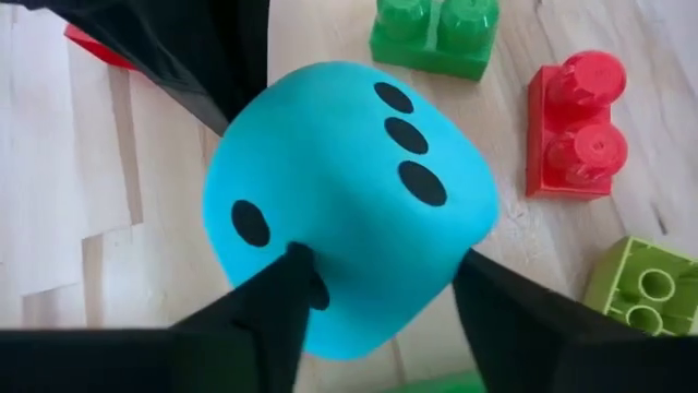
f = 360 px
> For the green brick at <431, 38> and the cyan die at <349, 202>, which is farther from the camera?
The green brick
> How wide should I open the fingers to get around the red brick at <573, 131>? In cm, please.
4.0cm
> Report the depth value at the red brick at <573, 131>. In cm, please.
14.9cm
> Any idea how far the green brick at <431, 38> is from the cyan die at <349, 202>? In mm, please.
131mm
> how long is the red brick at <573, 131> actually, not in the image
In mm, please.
63mm
